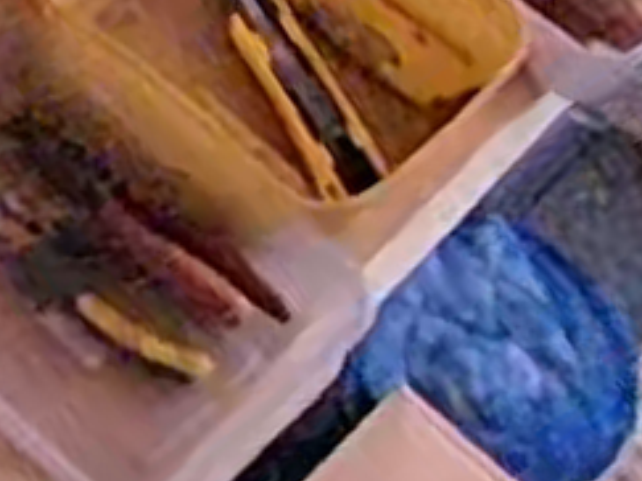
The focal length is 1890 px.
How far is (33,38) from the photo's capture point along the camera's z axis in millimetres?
867

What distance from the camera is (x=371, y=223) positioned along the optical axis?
2.778 ft

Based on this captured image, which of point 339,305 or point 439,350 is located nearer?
point 339,305

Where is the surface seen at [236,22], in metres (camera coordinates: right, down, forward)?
(-0.041, -0.105, 0.911)

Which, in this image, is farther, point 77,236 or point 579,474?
point 579,474

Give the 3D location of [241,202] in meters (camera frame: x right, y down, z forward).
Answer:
(-0.034, -0.017, 0.822)

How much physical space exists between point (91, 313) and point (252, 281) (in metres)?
0.07

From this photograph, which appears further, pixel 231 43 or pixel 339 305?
pixel 231 43

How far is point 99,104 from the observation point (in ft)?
2.81

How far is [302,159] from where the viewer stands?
34.72 inches

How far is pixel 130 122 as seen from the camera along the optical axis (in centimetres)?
84.7

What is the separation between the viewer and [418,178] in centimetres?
84.0

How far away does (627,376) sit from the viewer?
0.98 m

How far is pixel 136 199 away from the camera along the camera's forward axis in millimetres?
858

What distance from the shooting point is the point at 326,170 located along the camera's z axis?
0.88 m

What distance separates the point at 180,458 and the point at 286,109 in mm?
187

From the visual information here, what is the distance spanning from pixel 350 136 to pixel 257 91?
5.0cm

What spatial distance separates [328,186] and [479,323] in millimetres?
139

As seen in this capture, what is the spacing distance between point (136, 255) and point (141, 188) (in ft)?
0.11

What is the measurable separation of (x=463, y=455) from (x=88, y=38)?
26.2cm

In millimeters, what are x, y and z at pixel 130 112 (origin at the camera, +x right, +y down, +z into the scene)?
(-85, -57, 846)
